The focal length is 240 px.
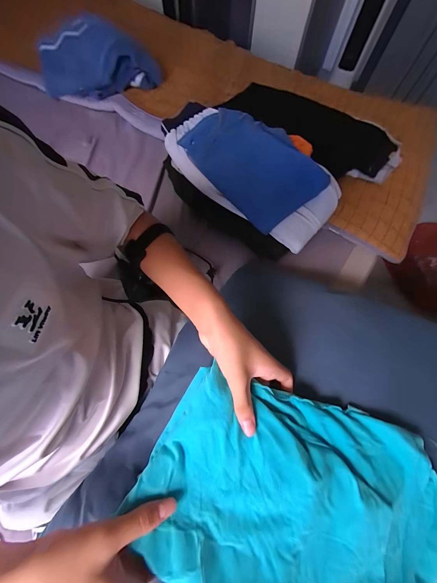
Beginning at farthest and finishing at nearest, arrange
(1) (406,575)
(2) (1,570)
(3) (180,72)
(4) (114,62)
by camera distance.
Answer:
(3) (180,72) > (4) (114,62) > (1) (406,575) > (2) (1,570)

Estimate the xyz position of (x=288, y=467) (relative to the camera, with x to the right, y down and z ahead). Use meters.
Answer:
(0.075, 0.186, 0.254)

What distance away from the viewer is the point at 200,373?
0.28m

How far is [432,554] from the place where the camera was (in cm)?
26.3

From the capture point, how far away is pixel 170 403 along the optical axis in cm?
32.4

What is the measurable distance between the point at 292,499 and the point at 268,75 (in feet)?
4.08

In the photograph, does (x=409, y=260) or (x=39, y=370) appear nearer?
(x=39, y=370)

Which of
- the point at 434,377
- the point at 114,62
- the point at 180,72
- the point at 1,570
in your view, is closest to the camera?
the point at 1,570

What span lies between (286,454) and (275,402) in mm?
51

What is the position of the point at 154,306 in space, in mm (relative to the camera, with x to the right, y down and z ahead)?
(-124, 30, 468)

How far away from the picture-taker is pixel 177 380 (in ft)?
1.12

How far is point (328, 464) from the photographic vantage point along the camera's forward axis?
264mm

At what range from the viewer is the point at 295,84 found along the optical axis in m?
0.88

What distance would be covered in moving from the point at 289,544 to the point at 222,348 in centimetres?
20.1

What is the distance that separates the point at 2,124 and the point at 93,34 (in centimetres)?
91.2

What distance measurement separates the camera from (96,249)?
311mm

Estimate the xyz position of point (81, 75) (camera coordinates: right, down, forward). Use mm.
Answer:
(-442, -699, 777)

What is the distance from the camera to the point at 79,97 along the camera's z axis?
772 mm

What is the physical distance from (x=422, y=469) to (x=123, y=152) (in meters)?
1.01

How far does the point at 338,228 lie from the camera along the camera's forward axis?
60.9 centimetres

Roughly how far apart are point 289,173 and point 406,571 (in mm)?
615

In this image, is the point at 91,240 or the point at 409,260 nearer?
the point at 91,240

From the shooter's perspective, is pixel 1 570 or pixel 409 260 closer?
pixel 1 570
